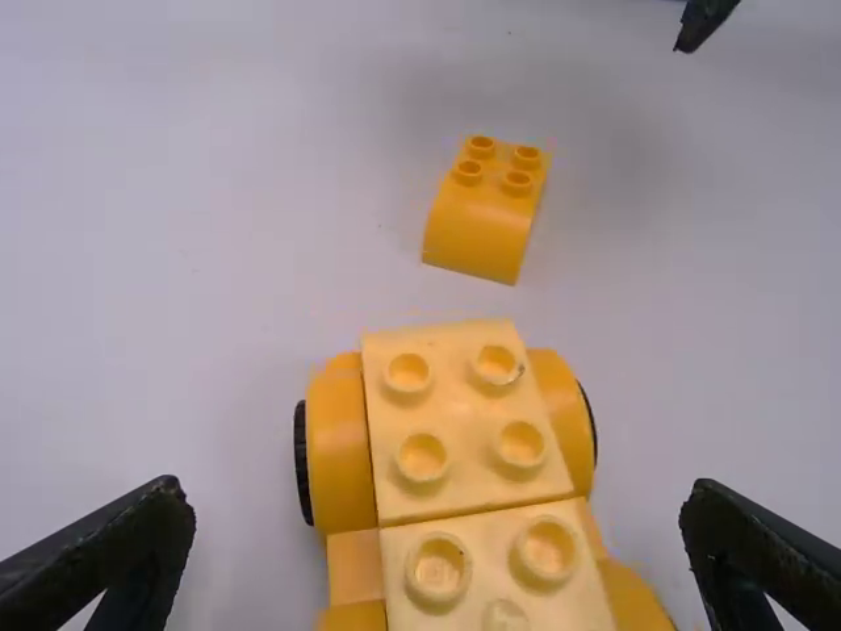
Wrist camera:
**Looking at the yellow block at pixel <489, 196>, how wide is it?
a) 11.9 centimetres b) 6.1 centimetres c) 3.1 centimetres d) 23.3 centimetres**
c)

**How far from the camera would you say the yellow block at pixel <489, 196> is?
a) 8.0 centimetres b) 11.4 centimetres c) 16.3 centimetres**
c)

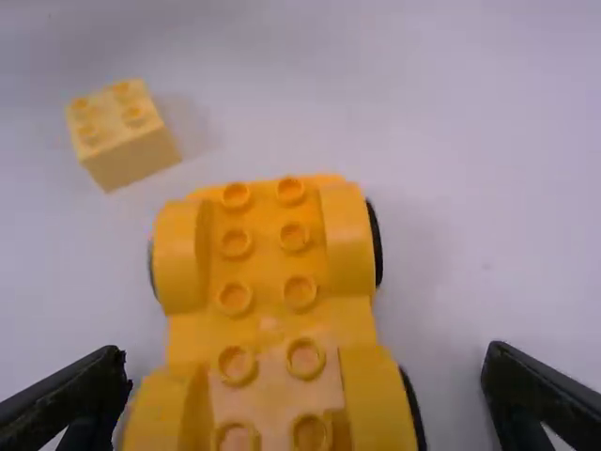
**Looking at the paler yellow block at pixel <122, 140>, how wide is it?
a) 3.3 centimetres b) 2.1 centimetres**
a)

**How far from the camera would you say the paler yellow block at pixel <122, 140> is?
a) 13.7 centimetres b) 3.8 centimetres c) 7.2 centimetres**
a)

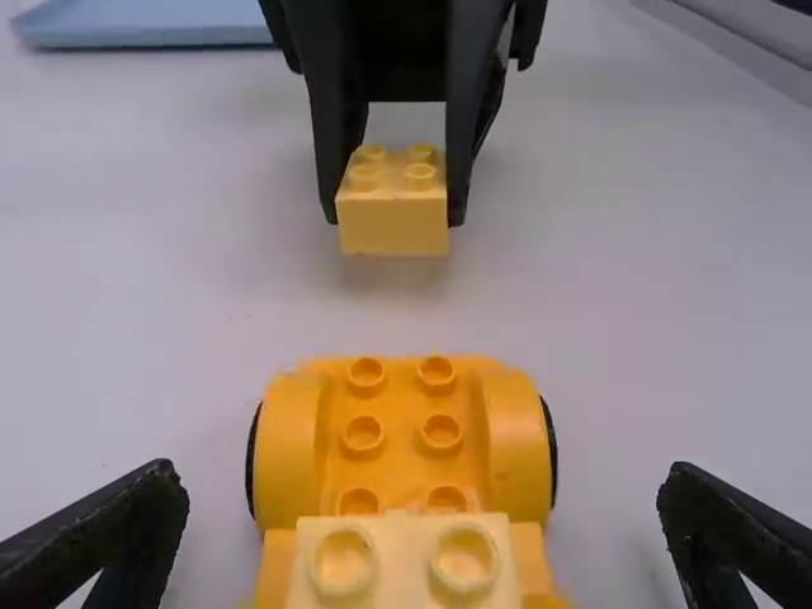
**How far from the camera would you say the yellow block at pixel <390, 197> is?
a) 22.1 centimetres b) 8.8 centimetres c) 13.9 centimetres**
c)

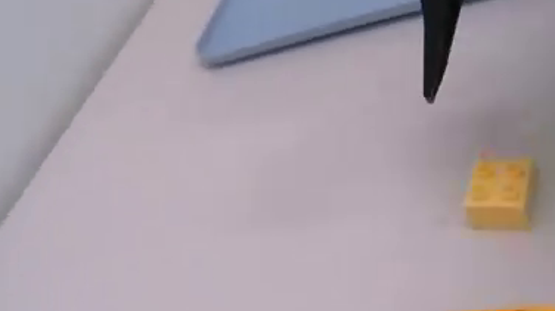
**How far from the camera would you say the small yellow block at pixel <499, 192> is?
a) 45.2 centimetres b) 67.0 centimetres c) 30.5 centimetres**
c)

